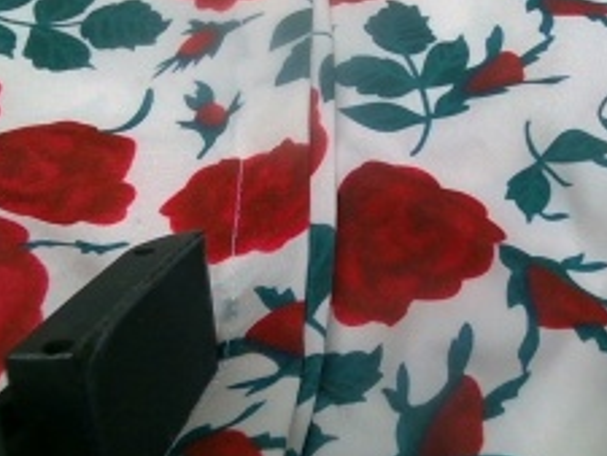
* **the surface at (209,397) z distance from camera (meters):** 0.095
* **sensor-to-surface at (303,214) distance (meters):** 0.108
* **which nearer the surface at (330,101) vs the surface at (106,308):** surface at (106,308)
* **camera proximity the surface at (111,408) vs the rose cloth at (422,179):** surface at (111,408)
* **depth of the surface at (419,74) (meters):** 0.134
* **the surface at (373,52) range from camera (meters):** 0.140
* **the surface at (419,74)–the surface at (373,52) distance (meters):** 0.013
